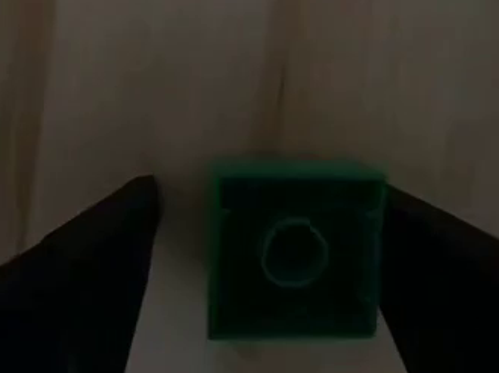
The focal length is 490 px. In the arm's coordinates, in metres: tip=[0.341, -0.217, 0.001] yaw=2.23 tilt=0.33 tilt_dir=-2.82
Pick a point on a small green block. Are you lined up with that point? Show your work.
Small green block: pixel (297, 249)
Where the gripper would land: (261, 207)
Gap right in the image ≈ 0.002 m
Gap up in the image ≈ -0.003 m
Image right, in the arm's axes = (cos(yaw), sin(yaw)) = (cos(2.23), sin(2.23)) = (-0.612, 0.790)
Image up, in the arm's axes = (-sin(yaw), cos(yaw)) = (-0.790, -0.612)
Move = gap right × image right + gap up × image up = 0.002 × (-0.612, 0.790) + (-0.003) × (-0.790, -0.612) = (0.001, 0.003) m
Target = tip + move = (0.341, -0.217) + (0.001, 0.003) = (0.342, -0.214) m
Length of the move = √(0.001² + 0.003²) = 0.003 m
Lined up (within 0.02 m)? 0.003 < 0.02, so yes
